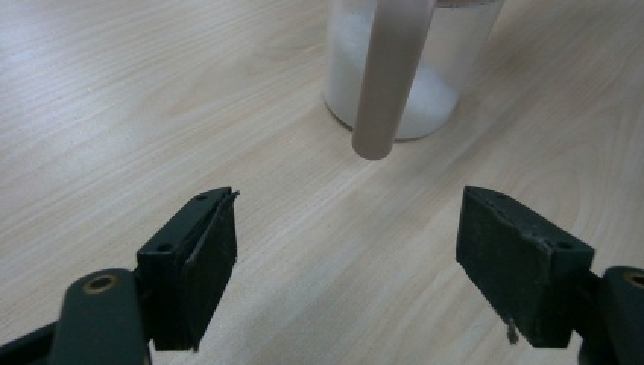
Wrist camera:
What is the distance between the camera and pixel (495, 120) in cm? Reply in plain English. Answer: I'd estimate 19.7 centimetres.
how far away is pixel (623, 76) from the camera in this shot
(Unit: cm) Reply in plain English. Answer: The depth is 23.4 centimetres.
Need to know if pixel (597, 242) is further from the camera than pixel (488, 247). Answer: yep
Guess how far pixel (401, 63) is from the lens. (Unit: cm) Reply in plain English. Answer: Roughly 11.2 centimetres.
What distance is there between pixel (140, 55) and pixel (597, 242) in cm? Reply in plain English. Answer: It comes to 28.0 centimetres.
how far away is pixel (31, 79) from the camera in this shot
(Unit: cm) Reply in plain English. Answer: 19.5 centimetres, roughly.
